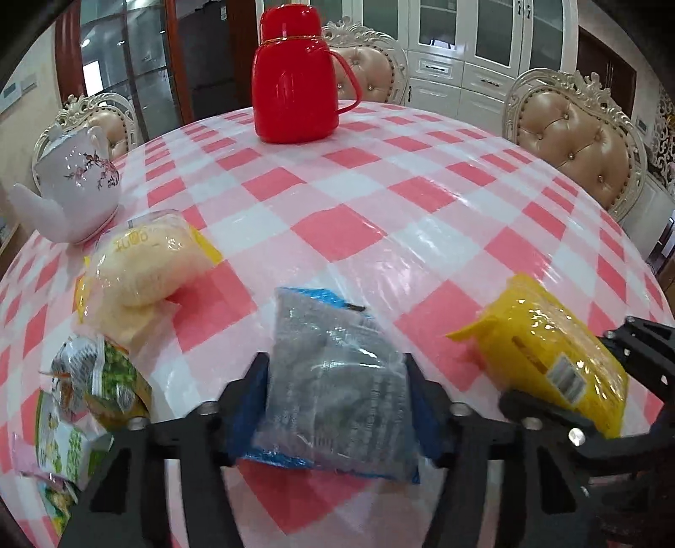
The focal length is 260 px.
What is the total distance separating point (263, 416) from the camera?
92mm

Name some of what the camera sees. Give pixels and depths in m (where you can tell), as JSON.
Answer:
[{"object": "white floral teapot", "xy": [71, 189]}, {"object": "pale yellow snack bag", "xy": [143, 265], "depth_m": 0.118}, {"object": "red thermos jug", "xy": [295, 75], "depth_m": 0.264}, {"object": "checked tablecloth", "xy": [379, 202], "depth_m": 0.223}]

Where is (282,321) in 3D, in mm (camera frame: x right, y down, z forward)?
(-22, 13, 110)

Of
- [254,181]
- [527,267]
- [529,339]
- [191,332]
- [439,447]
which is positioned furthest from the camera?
[254,181]

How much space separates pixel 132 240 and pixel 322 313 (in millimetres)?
120

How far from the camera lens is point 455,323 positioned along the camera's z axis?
142mm

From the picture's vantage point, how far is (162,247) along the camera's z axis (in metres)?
0.126

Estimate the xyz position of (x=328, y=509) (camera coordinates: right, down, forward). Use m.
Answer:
(-0.002, 0.094, 0.083)

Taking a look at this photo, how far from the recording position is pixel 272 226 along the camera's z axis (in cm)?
20.3

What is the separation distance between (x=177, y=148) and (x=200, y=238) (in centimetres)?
42.7

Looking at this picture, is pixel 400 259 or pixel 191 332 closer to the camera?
pixel 191 332

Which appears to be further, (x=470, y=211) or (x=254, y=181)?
(x=254, y=181)

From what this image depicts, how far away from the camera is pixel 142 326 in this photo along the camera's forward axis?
12.5 centimetres

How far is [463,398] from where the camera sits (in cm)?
11.3

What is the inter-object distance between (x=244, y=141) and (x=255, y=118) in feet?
0.160

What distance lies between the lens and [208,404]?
0.246 feet

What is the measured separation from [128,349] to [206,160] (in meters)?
0.316

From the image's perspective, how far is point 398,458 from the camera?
0.084 m
